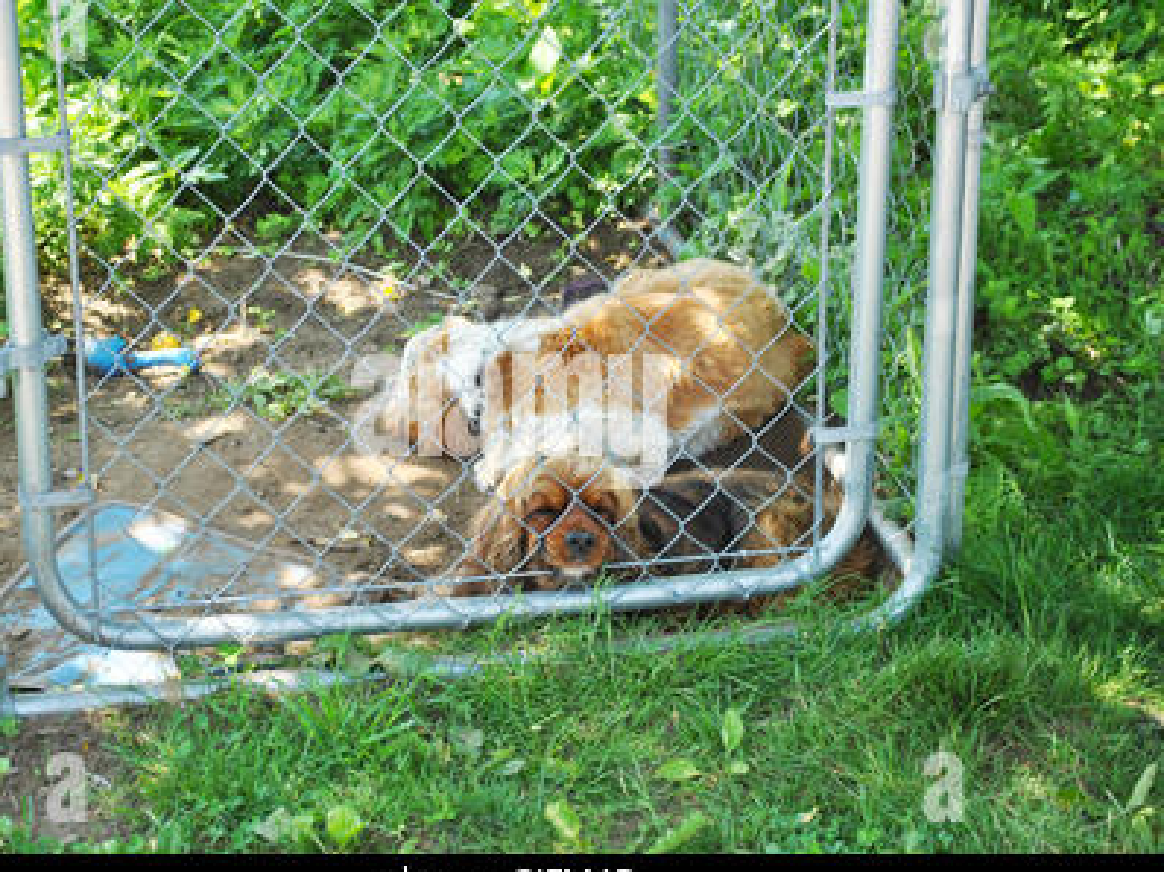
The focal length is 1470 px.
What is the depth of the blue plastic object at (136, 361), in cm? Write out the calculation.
Endpoints: (82, 356), (199, 356)
Real size ≈ 34.4 cm
Size in the image = 199 - 82 = 117 px
Depth = focal length × real size / size in the image = 1470 × 34.4 / 117 = 432.2 cm
